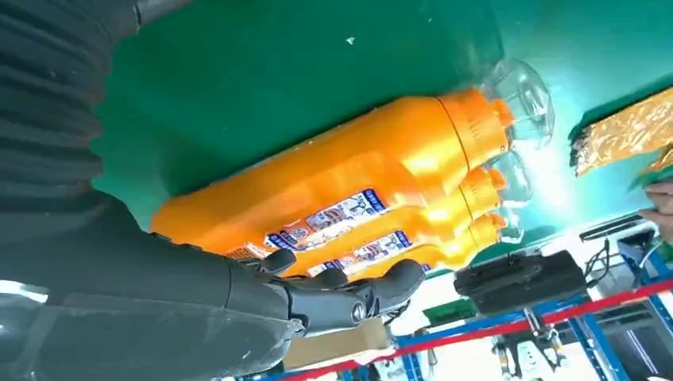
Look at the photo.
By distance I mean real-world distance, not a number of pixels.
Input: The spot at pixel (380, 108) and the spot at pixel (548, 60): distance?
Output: 12.4 centimetres
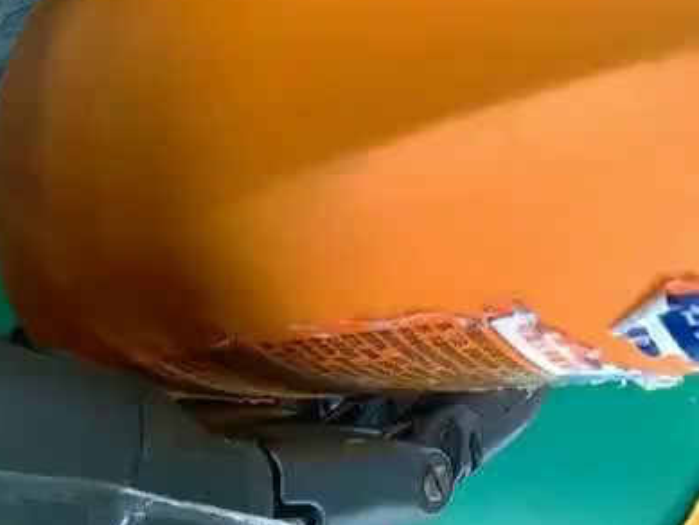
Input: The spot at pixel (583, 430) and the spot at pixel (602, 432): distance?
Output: 1.7 centimetres
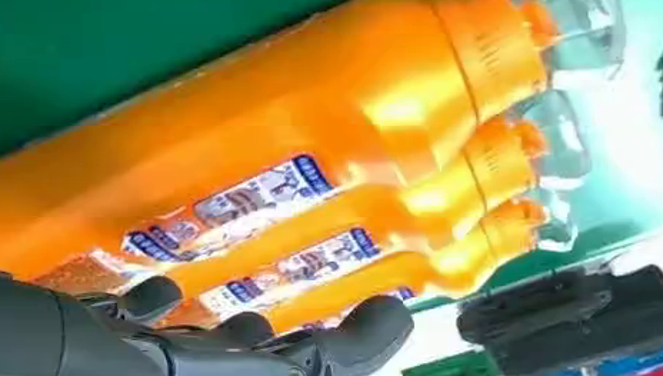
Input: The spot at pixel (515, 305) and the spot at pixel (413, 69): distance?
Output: 63.6 centimetres
